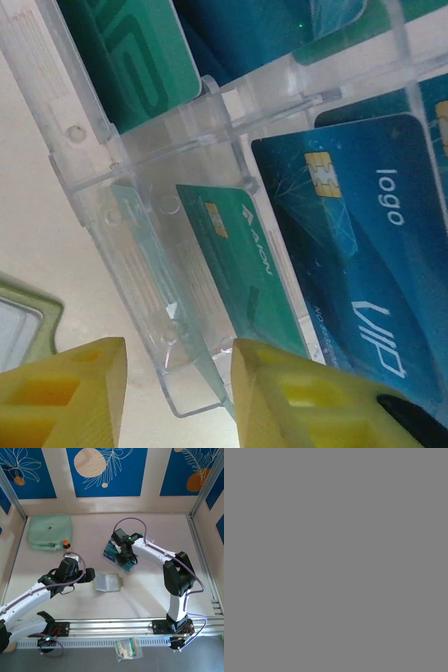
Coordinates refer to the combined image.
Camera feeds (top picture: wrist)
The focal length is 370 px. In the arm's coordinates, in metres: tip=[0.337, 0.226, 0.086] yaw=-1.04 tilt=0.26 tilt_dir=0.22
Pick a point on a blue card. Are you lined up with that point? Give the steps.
Blue card: at (355, 271)
Going straight down, the gripper lands at: (167, 265)
Error right in the image ≈ 0.041 m
Error up in the image ≈ 0.023 m
Image right, in the arm's axes = (cos(yaw), sin(yaw)) = (cos(-1.04), sin(-1.04)) = (0.506, -0.862)
Image up, in the arm's axes = (-sin(yaw), cos(yaw)) = (0.862, 0.506)
Move = error right × image right + error up × image up = 0.041 × (0.506, -0.862) + 0.023 × (0.862, 0.506) = (0.041, -0.024) m
Goal = tip + move = (0.337, 0.226) + (0.041, -0.024) = (0.378, 0.202) m
Distance to move = √(0.041² + (-0.024)²) = 0.048 m
Lined up (within 0.02 m)? 0.048 ≥ 0.02, so no
